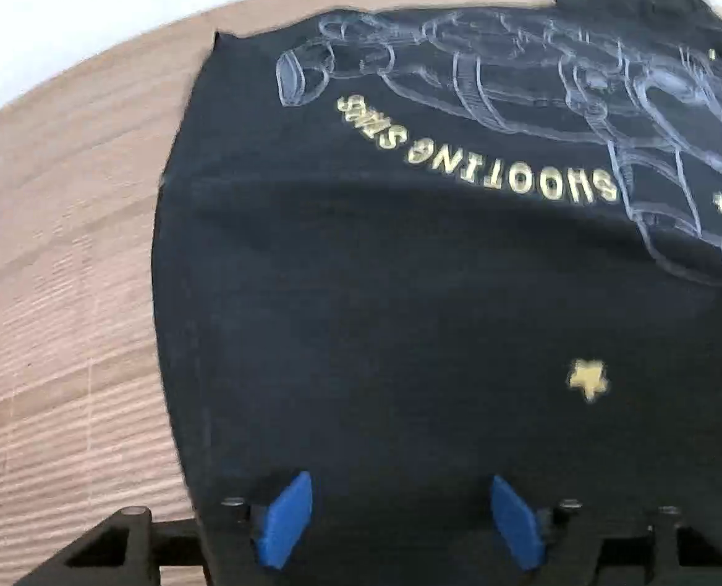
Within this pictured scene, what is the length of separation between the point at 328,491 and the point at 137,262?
16.7 cm

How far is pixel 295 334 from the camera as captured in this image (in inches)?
7.40

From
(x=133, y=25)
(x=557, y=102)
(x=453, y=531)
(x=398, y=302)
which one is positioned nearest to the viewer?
(x=453, y=531)

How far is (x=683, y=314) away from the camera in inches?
6.84

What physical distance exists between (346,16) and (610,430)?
470 millimetres

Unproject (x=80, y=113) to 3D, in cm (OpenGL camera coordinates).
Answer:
(-30.2, 20.3, -40.1)

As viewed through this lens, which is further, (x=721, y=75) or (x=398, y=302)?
(x=721, y=75)

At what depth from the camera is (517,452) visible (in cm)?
14.7

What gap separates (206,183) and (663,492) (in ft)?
0.92

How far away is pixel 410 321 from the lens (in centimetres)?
18.5

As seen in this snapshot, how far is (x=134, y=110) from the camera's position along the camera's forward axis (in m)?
0.37

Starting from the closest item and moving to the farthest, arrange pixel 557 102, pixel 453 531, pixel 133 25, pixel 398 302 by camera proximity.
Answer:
pixel 453 531
pixel 398 302
pixel 557 102
pixel 133 25

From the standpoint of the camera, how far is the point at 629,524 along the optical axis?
75 mm

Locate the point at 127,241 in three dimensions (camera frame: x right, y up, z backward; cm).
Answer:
(-13.8, 3.4, -24.8)

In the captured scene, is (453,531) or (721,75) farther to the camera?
(721,75)

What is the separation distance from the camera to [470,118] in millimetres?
280

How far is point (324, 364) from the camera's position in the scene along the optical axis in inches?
6.99

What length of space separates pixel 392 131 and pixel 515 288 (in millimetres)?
139

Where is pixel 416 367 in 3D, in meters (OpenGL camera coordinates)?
(0.021, -0.028, -0.172)

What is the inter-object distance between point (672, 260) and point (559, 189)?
0.237 ft

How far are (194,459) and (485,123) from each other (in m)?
0.25

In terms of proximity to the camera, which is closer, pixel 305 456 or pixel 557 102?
pixel 305 456

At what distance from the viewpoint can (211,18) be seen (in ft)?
1.73
